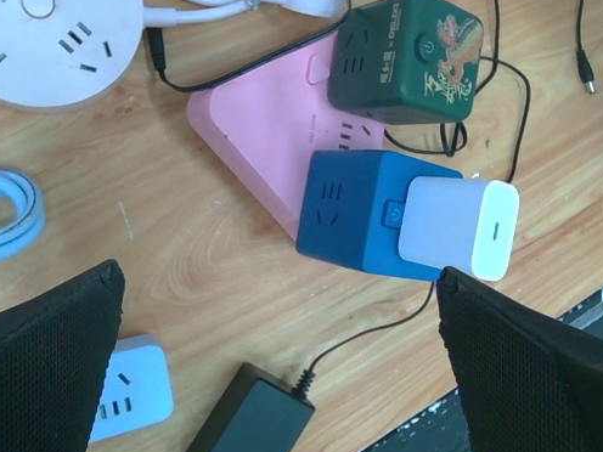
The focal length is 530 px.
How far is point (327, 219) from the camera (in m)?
0.271
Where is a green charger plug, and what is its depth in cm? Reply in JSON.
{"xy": [411, 38], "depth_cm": 24.8}
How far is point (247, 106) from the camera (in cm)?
26.9
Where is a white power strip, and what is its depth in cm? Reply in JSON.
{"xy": [135, 406], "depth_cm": 27.9}
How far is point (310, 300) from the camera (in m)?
0.341
